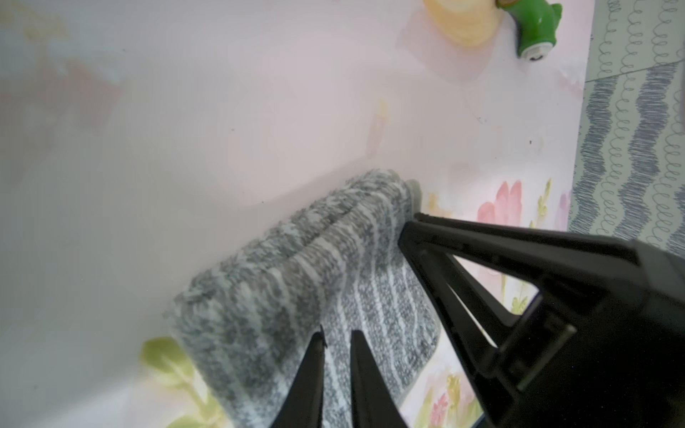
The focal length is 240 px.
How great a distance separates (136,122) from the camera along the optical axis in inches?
3.10

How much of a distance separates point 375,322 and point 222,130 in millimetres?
120

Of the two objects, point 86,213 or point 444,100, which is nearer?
point 86,213

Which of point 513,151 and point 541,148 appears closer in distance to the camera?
point 513,151

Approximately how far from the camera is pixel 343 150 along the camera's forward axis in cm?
12.2

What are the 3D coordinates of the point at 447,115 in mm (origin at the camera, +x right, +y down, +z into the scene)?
(74, -60, 164)

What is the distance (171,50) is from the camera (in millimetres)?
81

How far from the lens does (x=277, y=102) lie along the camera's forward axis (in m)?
0.10

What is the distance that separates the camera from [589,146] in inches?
16.73

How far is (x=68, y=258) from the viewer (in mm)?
74

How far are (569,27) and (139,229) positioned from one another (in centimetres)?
44.1

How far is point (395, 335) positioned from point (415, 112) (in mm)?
129

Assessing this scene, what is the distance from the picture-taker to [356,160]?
0.13 m

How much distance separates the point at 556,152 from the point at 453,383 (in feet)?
0.97

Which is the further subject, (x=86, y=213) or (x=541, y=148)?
(x=541, y=148)

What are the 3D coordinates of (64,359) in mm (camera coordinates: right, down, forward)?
(-88, 45, 77)

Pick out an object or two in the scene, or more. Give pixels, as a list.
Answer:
- dishcloth [297, 266]

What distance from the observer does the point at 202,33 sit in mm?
85
